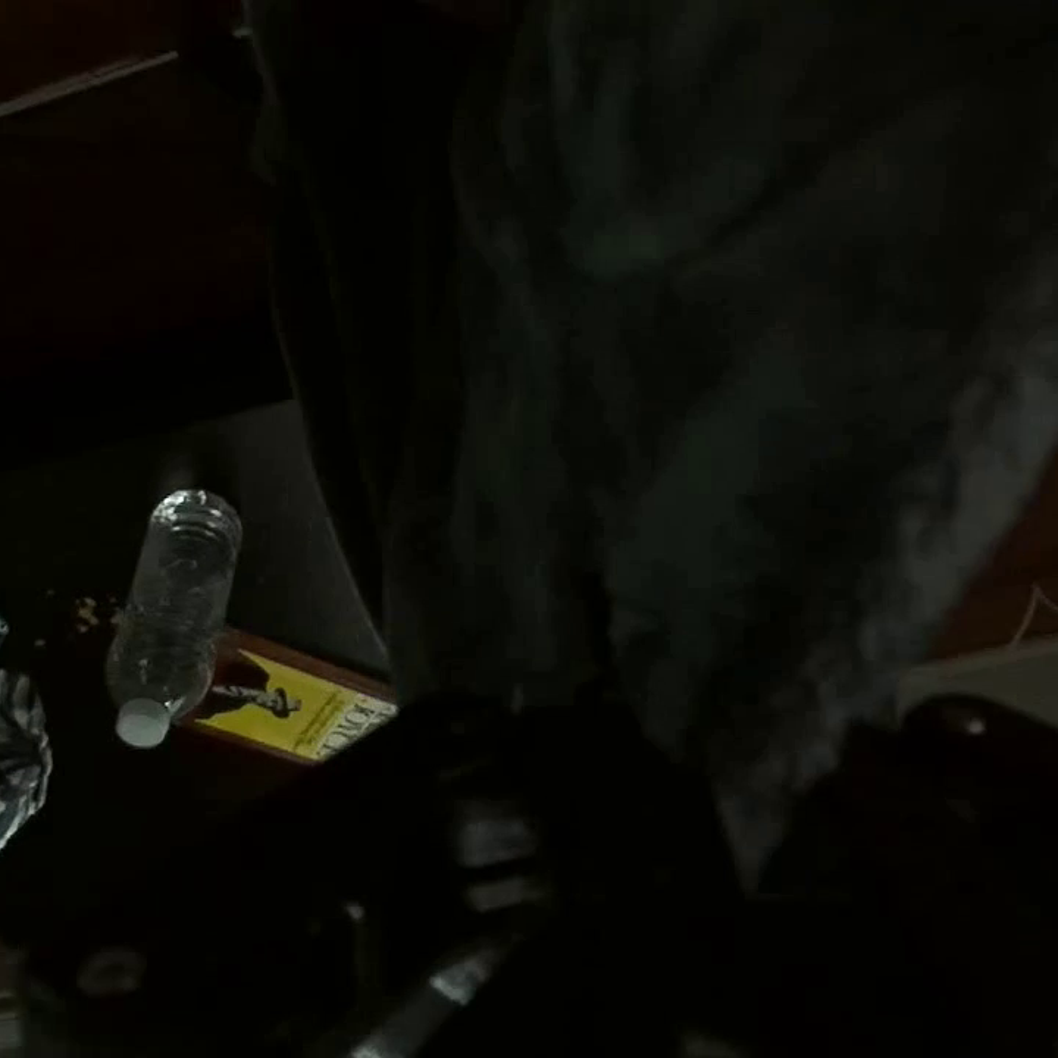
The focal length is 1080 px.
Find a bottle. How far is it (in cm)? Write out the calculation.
Pixel: (157, 670)
Opposite edges: (125, 605), (219, 632)
Span in pixels = √((219 − 125)² + (632 − 605)²) = 98 px
Physical span ≈ 6.3 cm
Depth = focal length × physical span ÷ span in pixels = 1080 × 6.3 ÷ 98 = 69.4 cm
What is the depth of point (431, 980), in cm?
11.5
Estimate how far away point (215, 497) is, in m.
0.749
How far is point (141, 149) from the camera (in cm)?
104.6
